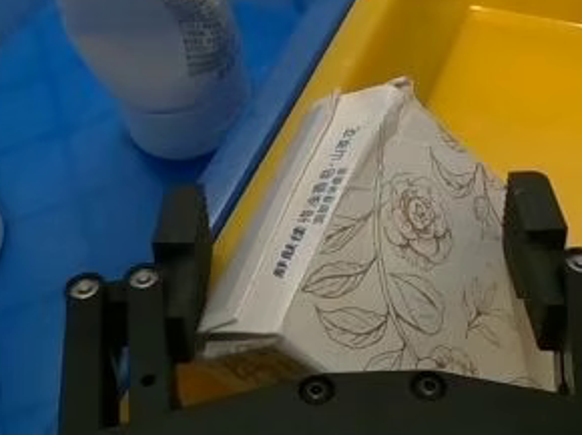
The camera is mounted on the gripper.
**Question:** Which is the far one, the patterned carton at <384, 253> or the surface at <430, 417>? Reply in plain English.
**Answer:** I think the patterned carton at <384, 253>.

**Question:** More than 0.08m between the camera and the surface at <404, 269>?
**Answer:** Yes

**Question:** Tell me the distance from the viewpoint to the surface at <201, 133>. (in meters) Reply in plain English.
**Answer:** Maybe 0.273m.

